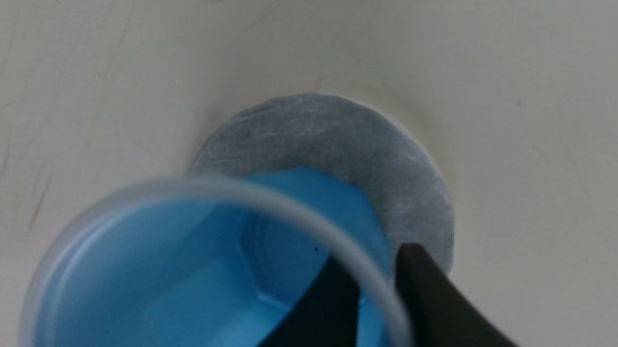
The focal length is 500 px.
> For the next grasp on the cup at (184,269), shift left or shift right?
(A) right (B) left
B
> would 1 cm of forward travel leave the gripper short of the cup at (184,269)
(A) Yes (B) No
A
